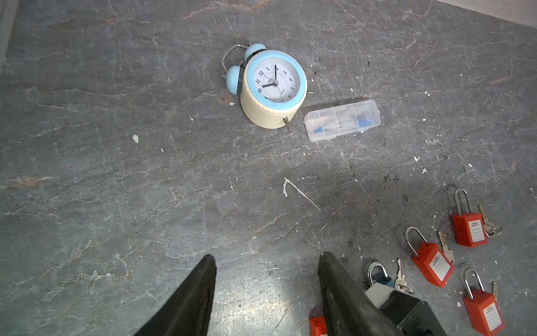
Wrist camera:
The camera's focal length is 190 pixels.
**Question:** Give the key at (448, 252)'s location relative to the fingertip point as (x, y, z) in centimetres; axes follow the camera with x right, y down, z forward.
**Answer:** (29.9, 9.4, 21.6)

